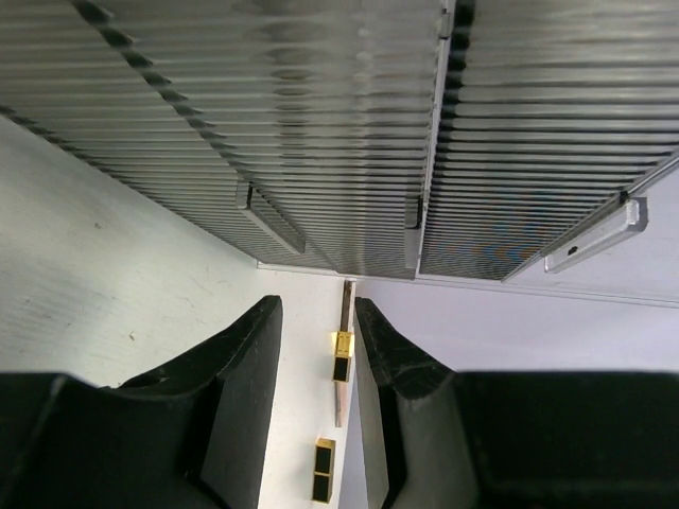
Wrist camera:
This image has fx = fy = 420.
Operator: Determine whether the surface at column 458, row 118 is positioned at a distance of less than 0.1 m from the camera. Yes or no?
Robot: yes
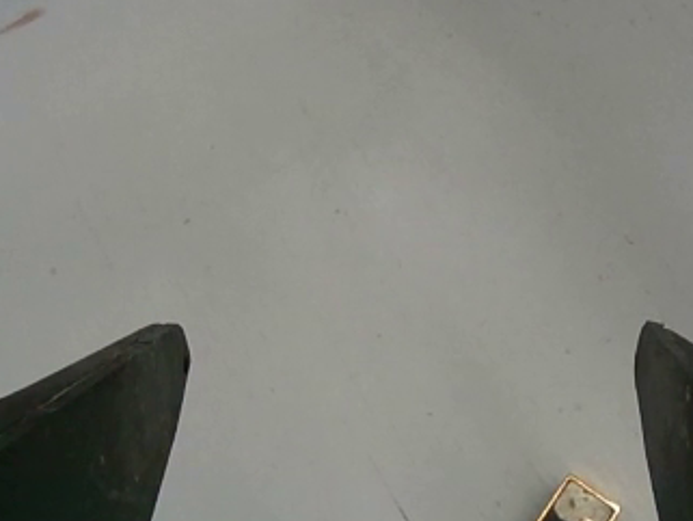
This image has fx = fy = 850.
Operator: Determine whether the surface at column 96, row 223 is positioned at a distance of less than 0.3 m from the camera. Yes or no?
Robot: no
